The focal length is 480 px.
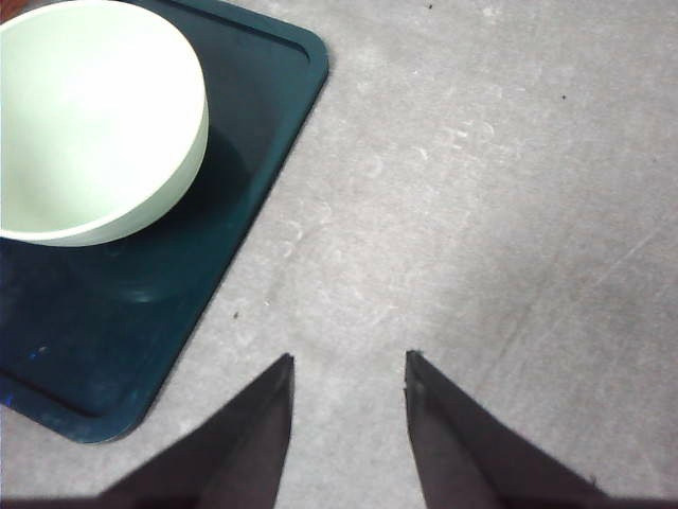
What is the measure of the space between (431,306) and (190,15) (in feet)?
0.816

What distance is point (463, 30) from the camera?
0.317 metres

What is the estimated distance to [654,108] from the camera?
0.296m

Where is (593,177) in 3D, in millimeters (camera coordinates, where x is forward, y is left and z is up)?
(281, -143, 44)

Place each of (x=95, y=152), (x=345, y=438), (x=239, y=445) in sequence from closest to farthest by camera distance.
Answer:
1. (x=239, y=445)
2. (x=345, y=438)
3. (x=95, y=152)

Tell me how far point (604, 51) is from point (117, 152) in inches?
12.17

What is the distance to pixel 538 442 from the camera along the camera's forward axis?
236 mm

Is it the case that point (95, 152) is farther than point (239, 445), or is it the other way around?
point (95, 152)

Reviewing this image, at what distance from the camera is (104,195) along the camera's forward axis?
270mm

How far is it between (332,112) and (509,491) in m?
0.263

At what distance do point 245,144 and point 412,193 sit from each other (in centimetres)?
10.5

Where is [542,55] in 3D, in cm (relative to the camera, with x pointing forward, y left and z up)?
(31.0, -12.5, 12.7)

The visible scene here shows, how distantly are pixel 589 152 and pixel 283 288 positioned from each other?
0.649ft

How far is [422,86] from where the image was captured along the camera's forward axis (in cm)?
30.4

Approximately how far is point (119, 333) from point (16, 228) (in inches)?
2.76

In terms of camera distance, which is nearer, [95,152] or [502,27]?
[95,152]

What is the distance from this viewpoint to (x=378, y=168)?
0.937 feet

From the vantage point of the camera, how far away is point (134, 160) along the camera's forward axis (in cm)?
27.9

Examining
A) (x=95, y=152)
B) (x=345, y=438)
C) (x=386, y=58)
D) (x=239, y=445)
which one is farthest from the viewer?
(x=386, y=58)

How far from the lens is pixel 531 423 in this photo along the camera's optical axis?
23.9 cm

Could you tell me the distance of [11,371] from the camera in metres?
0.247

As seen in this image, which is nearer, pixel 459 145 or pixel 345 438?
pixel 345 438

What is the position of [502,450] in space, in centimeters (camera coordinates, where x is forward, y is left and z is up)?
(7.8, -2.5, -3.2)
